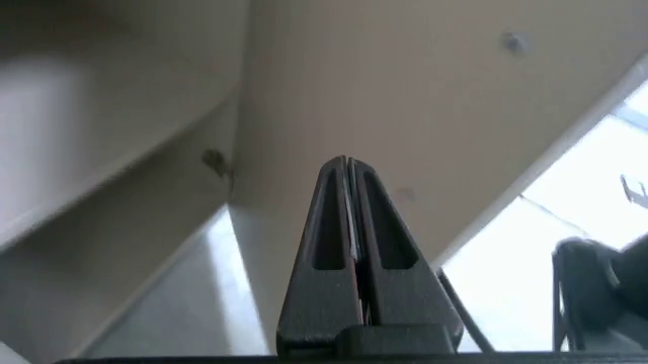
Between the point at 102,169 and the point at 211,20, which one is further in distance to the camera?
the point at 211,20

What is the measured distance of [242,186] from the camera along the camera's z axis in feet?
2.059

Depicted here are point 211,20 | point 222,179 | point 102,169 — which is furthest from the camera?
point 222,179

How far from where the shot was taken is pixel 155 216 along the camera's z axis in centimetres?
61.1

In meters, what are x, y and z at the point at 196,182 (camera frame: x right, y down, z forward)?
(-0.266, -0.010, 0.691)

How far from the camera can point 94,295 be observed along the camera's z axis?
1.611 feet

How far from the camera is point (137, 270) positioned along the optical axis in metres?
0.538

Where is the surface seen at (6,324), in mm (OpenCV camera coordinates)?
(-417, 180, 429)

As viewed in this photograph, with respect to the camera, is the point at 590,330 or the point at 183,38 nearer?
the point at 590,330

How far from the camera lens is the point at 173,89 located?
455mm

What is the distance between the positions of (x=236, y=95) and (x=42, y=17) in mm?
287

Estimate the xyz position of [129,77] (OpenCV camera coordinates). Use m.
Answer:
(-0.262, -0.148, 0.440)

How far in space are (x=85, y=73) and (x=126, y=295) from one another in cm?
32.8

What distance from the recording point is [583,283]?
0.367m

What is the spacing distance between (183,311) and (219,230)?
20.7cm

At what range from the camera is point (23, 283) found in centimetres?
46.5

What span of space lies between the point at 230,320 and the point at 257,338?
2.73 inches

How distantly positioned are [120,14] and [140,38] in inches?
1.98

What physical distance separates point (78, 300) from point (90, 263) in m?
0.060

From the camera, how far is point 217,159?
633mm

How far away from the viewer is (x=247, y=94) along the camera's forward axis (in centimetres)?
51.1

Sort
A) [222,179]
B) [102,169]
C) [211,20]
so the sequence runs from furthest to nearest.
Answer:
[222,179], [211,20], [102,169]
